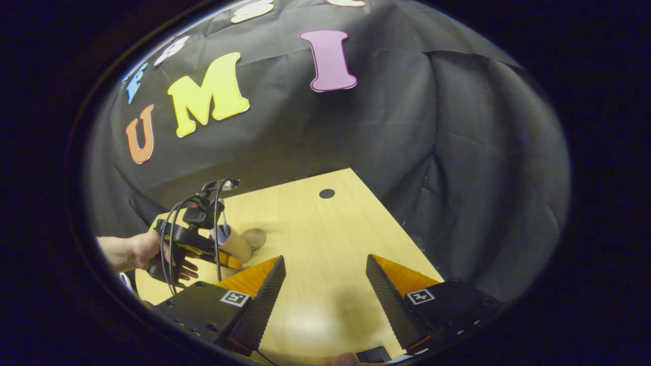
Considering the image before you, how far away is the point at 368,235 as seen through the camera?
1.342 feet

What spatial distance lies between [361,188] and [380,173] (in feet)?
0.68

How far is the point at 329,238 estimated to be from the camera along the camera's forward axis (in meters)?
0.42

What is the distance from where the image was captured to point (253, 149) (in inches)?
21.07

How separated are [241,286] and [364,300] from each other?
0.28 meters

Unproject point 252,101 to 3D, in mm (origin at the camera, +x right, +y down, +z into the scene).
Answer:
(-229, -360, 425)

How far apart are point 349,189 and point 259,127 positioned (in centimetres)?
39.9

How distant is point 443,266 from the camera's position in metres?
0.74

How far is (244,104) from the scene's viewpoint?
16.69 inches

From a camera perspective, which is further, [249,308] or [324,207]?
[324,207]

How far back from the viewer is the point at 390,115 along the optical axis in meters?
0.54

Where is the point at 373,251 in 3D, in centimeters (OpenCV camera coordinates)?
(11.8, 13.9, 36.5)

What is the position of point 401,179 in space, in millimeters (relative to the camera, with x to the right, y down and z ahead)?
(389, -113, 761)

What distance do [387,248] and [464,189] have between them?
0.54 m

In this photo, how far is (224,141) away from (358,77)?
53.4 centimetres

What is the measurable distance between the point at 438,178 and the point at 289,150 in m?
0.71

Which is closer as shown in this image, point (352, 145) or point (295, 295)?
point (295, 295)

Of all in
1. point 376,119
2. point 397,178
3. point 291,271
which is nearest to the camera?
point 291,271

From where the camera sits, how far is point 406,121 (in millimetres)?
559

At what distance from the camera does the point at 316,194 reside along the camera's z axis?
1.920 ft

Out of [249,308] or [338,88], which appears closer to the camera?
[249,308]

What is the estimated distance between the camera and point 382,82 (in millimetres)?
439

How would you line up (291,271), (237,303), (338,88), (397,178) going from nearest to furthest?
1. (237,303)
2. (291,271)
3. (338,88)
4. (397,178)
